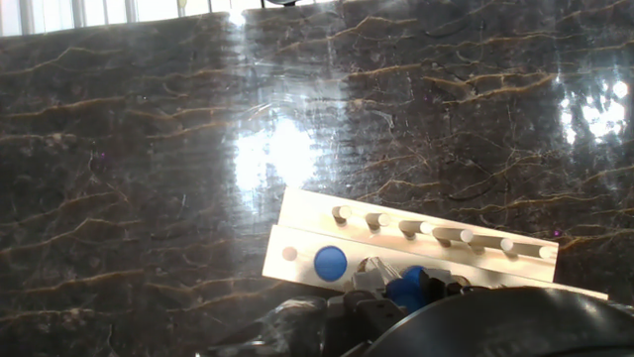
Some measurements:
Weighing pixel (358,268) against pixel (476,113) for camera distance, the nearer is pixel (358,268).
The estimated depth of pixel (151,166) from the camera is 0.38 m.
From the lens, pixel (203,111) is about 0.39 m away.
The picture puts the rack at (415,243) at a depth of 0.38 m.
The camera is separated from pixel (94,284) by 0.37 m.
Pixel (416,112) appears at a camera distance of 0.40 m.
The distance between the camera and pixel (64,181) comes out to 0.38 m.
